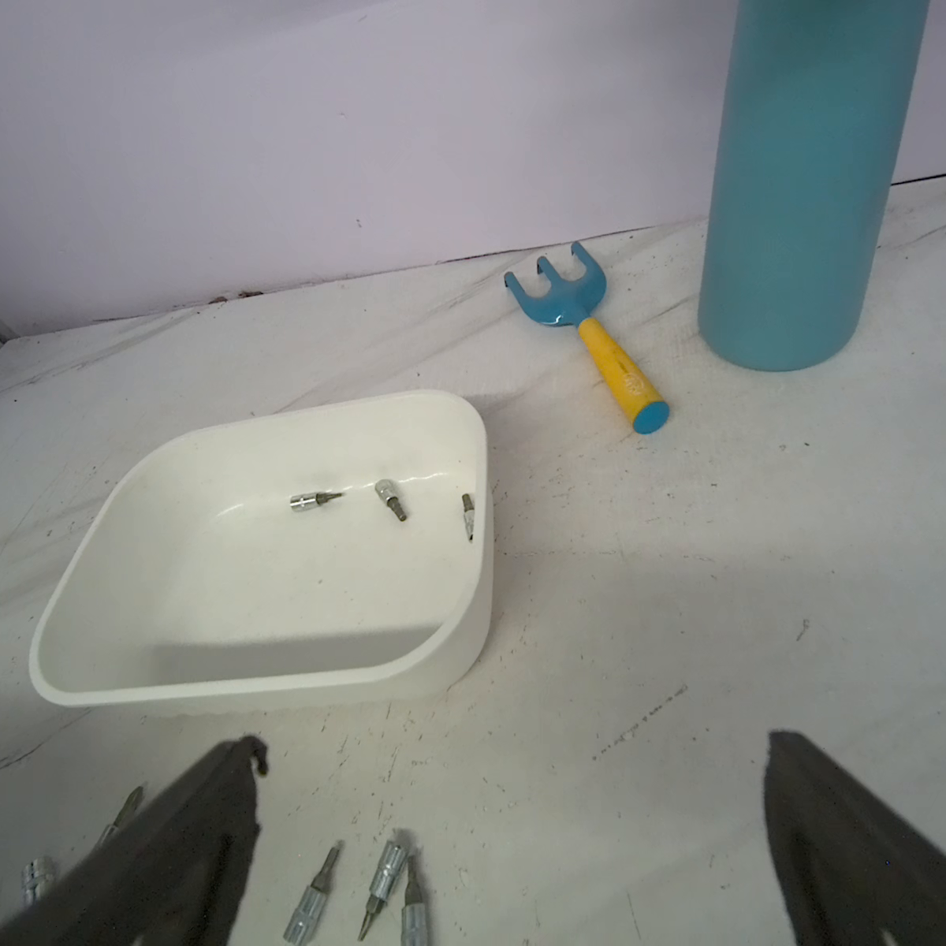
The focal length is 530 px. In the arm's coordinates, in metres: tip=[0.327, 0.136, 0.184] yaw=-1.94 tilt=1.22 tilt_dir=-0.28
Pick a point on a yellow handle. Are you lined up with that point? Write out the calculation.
Yellow handle: pixel (641, 402)
Going straight down, the gripper lands at: (604, 887)
Error right in the image ≈ 0.054 m
Error up in the image ≈ 0.224 m
Image right, in the arm's axes = (cos(yaw), sin(yaw)) = (cos(-1.94), sin(-1.94)) = (-0.361, -0.933)
Image up, in the arm's axes = (-sin(yaw), cos(yaw)) = (0.933, -0.361)
Move = error right × image right + error up × image up = 0.054 × (-0.361, -0.933) + 0.224 × (0.933, -0.361) = (0.189, -0.131) m
Target = tip + move = (0.327, 0.136) + (0.189, -0.131) = (0.516, 0.005) m
Distance to move = √(0.189² + (-0.131)²) = 0.230 m
Lined up (within 0.02 m)? 0.230 ≥ 0.02, so no
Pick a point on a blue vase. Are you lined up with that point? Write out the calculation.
Blue vase: pixel (824, 57)
Going straight down, the gripper lands at: (604, 887)
Error right in the image ≈ 0.145 m
Error up in the image ≈ 0.250 m
Image right, in the arm's axes = (cos(yaw), sin(yaw)) = (cos(-1.94), sin(-1.94)) = (-0.361, -0.933)
Image up, in the arm's axes = (-sin(yaw), cos(yaw)) = (0.933, -0.361)
Move = error right × image right + error up × image up = 0.145 × (-0.361, -0.933) + 0.250 × (0.933, -0.361) = (0.181, -0.226) m
Target = tip + move = (0.327, 0.136) + (0.181, -0.226) = (0.508, -0.090) m
Distance to move = √(0.181² + (-0.226)²) = 0.290 m
Lined up (within 0.02 m)? 0.290 ≥ 0.02, so no
